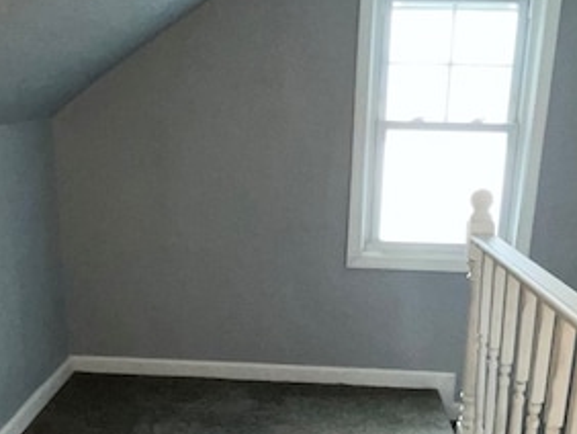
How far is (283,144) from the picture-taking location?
332cm

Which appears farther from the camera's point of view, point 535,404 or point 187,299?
point 187,299

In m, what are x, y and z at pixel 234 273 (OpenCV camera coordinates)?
(-0.26, 0.28, 3.42)

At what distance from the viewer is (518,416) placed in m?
1.67

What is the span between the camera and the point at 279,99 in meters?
3.29

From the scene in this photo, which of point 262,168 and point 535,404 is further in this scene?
point 262,168

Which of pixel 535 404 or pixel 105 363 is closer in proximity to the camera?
pixel 535 404

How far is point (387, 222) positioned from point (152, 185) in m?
1.14

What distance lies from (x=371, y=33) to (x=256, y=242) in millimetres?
1062

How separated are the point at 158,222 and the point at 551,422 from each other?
233 centimetres

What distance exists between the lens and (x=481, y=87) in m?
3.38

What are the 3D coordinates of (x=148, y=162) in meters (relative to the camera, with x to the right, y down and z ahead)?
(-0.65, -0.24, 3.36)

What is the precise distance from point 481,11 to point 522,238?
104 centimetres

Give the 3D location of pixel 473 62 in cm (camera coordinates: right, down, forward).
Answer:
(85, -69, 336)

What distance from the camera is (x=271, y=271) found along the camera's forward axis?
3.41 m

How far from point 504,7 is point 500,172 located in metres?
0.73

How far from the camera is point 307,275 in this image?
3.41m

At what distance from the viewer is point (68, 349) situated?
349 cm

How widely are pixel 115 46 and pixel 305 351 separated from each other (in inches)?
64.4

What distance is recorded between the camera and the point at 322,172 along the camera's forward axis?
10.9 ft

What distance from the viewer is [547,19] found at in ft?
10.4
